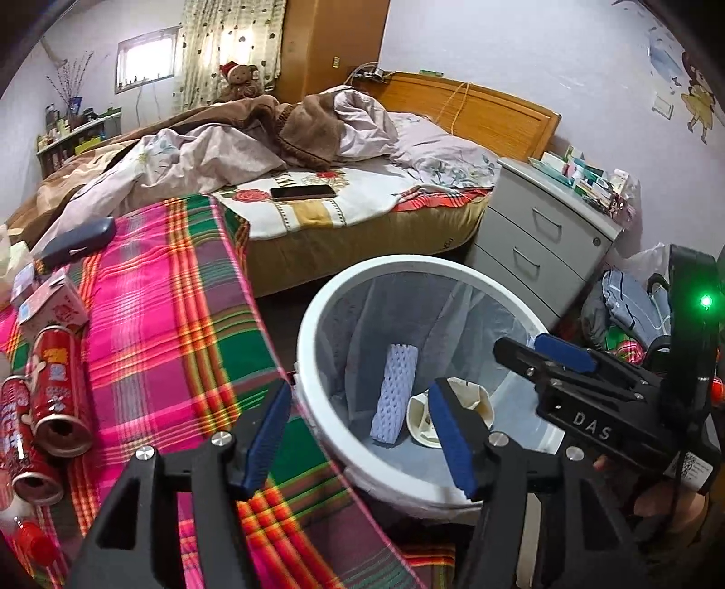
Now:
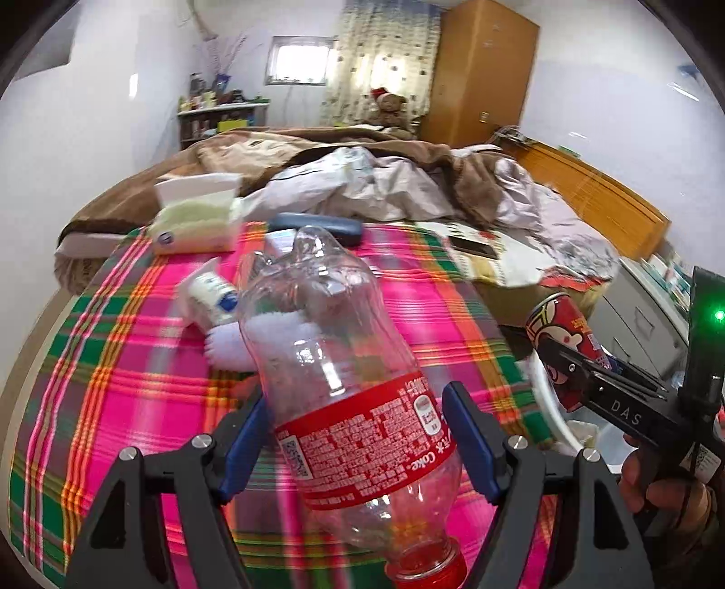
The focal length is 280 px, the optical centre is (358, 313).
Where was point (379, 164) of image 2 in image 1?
[186, 139]
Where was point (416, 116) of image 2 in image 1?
[269, 81]
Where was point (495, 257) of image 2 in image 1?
[333, 195]
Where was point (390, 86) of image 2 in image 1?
[240, 58]
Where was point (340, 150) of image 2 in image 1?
[143, 140]
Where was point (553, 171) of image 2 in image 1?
[417, 96]
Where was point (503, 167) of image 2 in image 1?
[341, 99]
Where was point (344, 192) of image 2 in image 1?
[143, 183]
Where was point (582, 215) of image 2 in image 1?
[453, 131]
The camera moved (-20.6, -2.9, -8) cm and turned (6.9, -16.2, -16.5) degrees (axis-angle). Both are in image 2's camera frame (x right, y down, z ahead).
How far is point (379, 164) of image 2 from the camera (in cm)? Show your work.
Match in image 1: (186, 139)
Lens distortion: too large to triangulate
Estimated depth ≈ 74.1 cm
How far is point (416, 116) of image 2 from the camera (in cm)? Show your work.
Match in image 1: (269, 81)
Lens distortion: too large to triangulate
Estimated depth ≈ 202.8 cm
